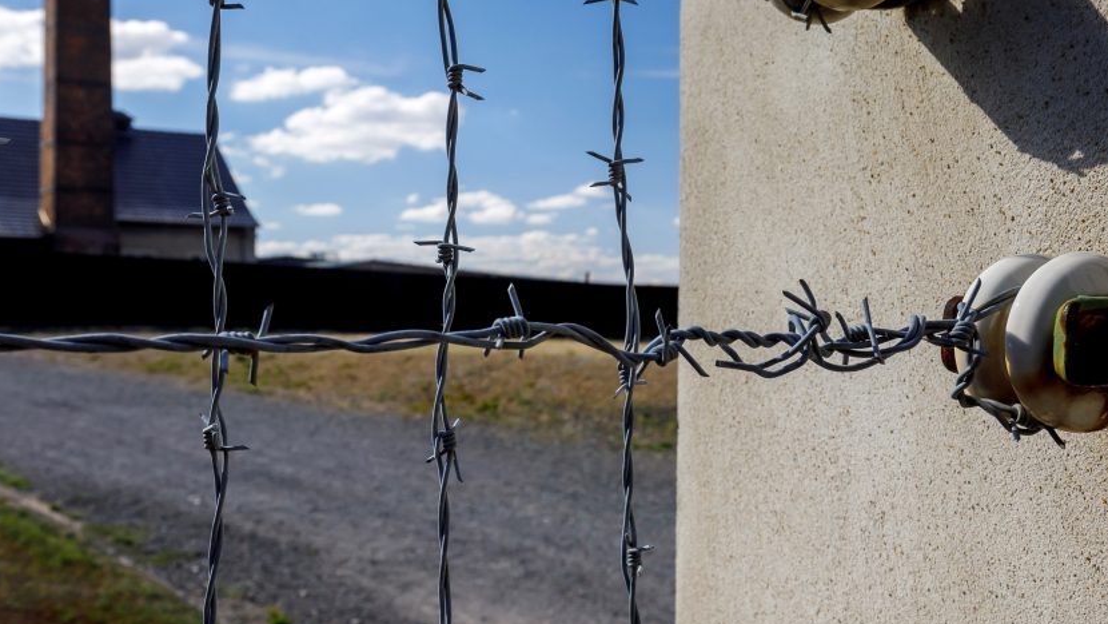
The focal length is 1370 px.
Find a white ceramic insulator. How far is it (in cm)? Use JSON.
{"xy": [1041, 344], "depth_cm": 57.6}
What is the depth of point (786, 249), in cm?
64.4
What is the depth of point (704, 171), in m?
0.666
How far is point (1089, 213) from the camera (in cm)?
59.1
